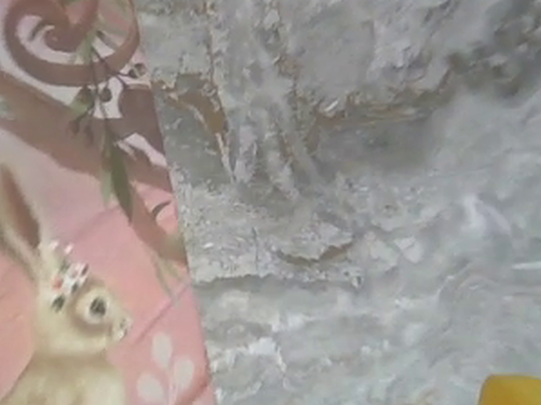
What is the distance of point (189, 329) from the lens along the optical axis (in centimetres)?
19.1

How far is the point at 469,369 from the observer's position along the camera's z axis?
35.2 centimetres

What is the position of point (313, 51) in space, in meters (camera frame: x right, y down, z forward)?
(0.020, -0.072, 0.341)

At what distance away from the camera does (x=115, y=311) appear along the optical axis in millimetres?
182

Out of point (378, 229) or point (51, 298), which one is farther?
point (378, 229)

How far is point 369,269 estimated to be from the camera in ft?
1.092

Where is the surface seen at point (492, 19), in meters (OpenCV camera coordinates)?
(0.123, -0.103, 0.409)

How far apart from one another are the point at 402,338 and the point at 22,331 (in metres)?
0.206

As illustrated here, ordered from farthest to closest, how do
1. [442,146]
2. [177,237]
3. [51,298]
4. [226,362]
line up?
1. [442,146]
2. [226,362]
3. [177,237]
4. [51,298]

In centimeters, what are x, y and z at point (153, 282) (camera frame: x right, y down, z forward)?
(-3.1, 2.1, 18.8)

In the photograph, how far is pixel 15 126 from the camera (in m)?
0.176

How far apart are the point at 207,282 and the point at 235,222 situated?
1.12 inches

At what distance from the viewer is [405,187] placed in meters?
0.353

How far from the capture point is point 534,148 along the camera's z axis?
405 mm

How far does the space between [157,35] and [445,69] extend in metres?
0.162

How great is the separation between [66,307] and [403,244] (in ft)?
0.669

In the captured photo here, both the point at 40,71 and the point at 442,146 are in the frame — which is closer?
the point at 40,71

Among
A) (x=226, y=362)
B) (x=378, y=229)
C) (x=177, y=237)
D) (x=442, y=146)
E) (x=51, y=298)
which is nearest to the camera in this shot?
(x=51, y=298)

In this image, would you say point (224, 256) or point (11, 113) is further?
point (224, 256)

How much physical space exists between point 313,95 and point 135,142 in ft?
0.516

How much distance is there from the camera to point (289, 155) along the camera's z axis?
0.322 m

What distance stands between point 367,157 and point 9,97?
20.2cm

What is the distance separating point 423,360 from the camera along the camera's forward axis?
1.111 ft
